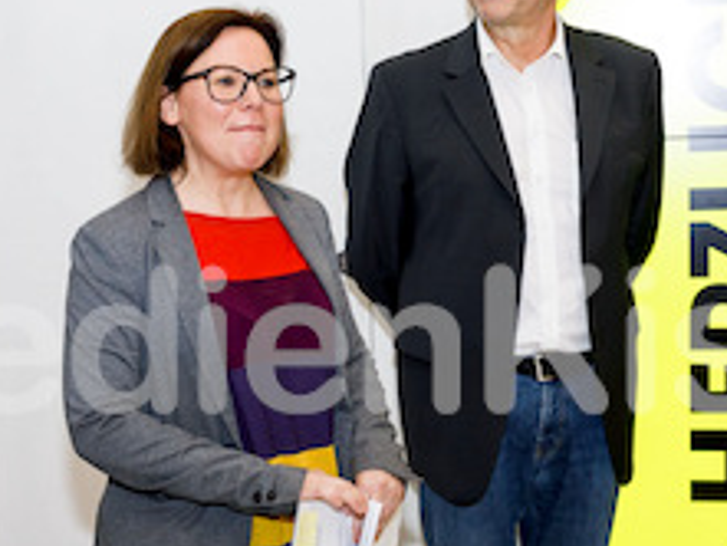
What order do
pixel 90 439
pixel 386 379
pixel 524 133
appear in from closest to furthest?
pixel 90 439 → pixel 524 133 → pixel 386 379

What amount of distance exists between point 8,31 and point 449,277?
140 cm

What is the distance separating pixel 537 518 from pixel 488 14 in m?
1.02

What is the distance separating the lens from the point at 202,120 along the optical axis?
210 cm

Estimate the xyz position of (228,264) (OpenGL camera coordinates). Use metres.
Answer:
(-0.20, 0.01, -2.12)

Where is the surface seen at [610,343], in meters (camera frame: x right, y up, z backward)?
(0.49, -0.14, -2.92)

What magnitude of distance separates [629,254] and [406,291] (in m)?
0.51

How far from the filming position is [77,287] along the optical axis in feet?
6.80

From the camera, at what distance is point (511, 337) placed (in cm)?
287

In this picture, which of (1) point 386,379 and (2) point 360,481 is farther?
(1) point 386,379

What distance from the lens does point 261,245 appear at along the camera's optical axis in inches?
85.6

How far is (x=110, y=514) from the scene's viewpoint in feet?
6.93

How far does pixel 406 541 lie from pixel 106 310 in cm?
171

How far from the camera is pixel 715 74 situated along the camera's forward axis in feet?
11.1

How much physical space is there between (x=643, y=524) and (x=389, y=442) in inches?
51.2

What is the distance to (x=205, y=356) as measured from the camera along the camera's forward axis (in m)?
2.04

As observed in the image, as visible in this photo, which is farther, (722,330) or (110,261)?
(722,330)

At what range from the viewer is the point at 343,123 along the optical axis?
11.4 ft

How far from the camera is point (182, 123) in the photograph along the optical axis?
2139 mm

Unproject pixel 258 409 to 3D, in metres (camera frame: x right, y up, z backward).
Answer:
(-0.15, -0.20, -2.09)

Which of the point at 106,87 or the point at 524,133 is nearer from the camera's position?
the point at 524,133

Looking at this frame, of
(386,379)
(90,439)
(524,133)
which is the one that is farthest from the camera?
(386,379)

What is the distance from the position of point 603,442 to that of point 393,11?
1141mm
